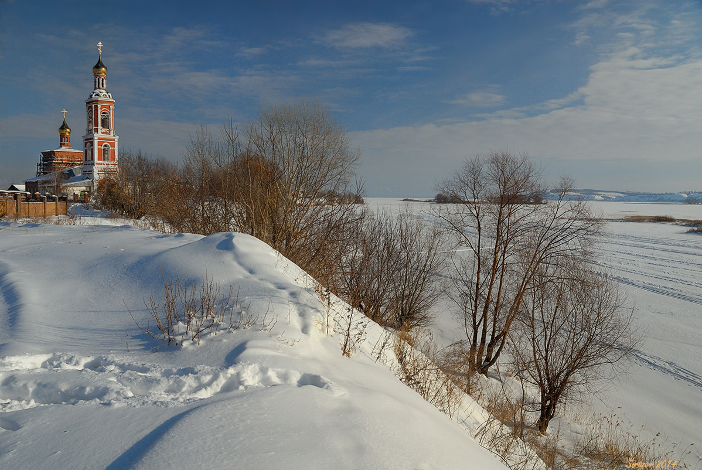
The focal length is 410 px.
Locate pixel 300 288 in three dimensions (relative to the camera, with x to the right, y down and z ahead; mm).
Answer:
(-801, 847, 6406)

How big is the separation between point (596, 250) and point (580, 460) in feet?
87.8

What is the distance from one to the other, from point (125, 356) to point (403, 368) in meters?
4.03

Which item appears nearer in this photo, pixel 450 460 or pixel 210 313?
pixel 450 460

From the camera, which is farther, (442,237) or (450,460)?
(442,237)

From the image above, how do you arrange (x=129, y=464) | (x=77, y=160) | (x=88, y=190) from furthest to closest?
(x=77, y=160), (x=88, y=190), (x=129, y=464)

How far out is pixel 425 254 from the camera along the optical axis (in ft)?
68.5

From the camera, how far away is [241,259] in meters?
6.79

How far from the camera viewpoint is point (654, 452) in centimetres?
1162

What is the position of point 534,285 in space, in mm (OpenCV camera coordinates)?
(7469, 2061, 16484)

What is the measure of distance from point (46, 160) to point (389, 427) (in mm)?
82633

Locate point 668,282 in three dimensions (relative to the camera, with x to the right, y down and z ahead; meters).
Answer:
(19.80, 2.94, 25.25)

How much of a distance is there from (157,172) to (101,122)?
31.7 metres

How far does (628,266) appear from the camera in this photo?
96.4ft

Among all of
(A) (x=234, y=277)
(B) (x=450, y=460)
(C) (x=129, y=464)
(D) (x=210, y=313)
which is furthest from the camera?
(A) (x=234, y=277)

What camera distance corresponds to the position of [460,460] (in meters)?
3.35

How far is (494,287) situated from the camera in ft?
81.6

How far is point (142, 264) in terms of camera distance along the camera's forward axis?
679cm

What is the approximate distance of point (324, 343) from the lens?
210 inches

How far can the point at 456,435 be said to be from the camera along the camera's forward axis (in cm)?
392

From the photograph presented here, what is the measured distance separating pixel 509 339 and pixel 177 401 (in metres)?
18.6

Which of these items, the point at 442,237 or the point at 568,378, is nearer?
the point at 568,378

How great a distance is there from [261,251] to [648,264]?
32628 mm
